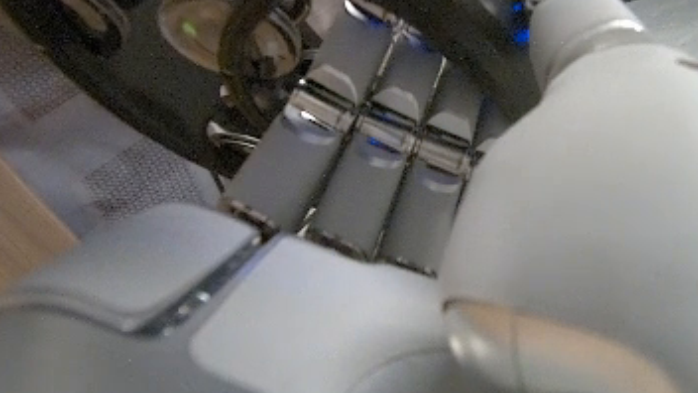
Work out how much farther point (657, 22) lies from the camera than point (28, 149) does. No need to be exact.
51 cm
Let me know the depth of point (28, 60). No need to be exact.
54 cm
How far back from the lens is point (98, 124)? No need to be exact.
58 cm
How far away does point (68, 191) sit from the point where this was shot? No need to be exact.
59 cm
